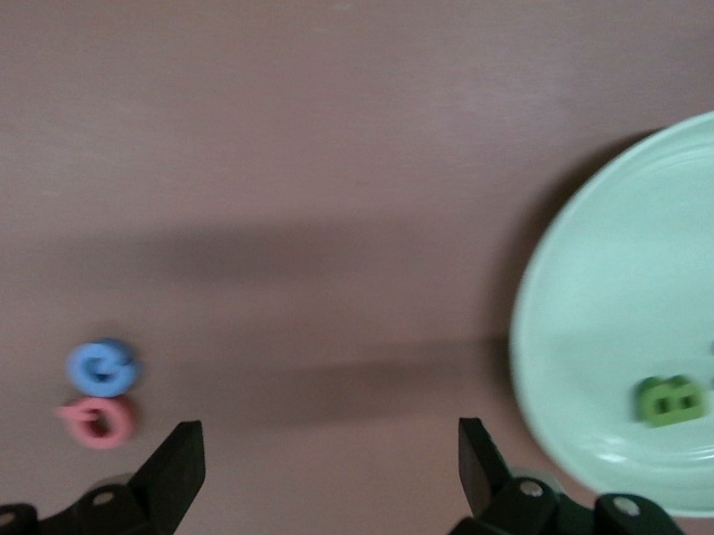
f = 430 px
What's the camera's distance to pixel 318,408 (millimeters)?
239mm

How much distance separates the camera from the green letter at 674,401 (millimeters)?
222mm

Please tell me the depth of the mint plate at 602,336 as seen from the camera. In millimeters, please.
220mm

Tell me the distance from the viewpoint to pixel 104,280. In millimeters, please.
228mm

